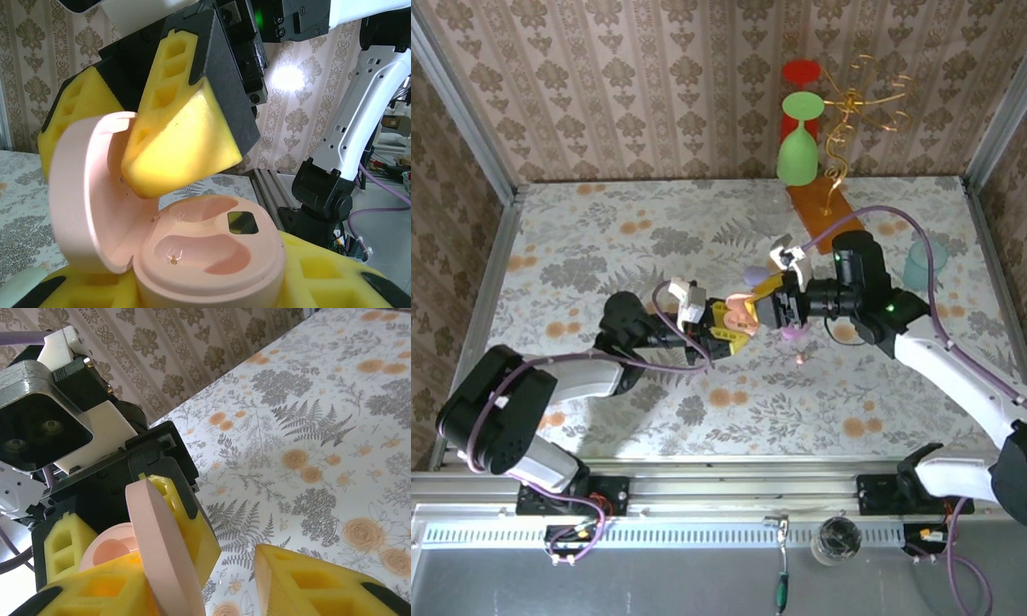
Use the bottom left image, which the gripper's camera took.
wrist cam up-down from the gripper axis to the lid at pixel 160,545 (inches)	0.7 up
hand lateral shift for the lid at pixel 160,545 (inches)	0.6 to the left
